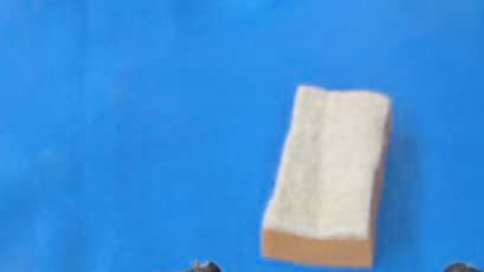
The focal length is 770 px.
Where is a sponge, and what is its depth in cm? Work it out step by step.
Position in the image: (329, 177)
Edge pixels: (278, 170), (380, 183)
Size in the image = √((380 - 278)² + (183 - 170)²) = 103 px
Actual size ≈ 5.5 cm
Depth = focal length × actual size / size in the image = 770 × 5.5 / 103 = 41.1 cm
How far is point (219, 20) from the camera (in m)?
0.542
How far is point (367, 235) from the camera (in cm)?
38.6
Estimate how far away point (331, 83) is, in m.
0.499
